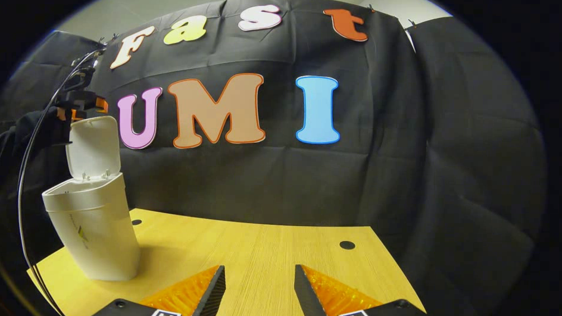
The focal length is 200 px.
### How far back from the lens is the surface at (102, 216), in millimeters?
246mm

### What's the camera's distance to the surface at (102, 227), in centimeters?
24.3cm

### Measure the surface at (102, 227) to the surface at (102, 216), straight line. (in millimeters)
27mm

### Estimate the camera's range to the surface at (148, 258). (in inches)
15.1in

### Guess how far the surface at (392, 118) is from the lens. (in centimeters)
60.5cm

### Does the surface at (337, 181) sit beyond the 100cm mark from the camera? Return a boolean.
False

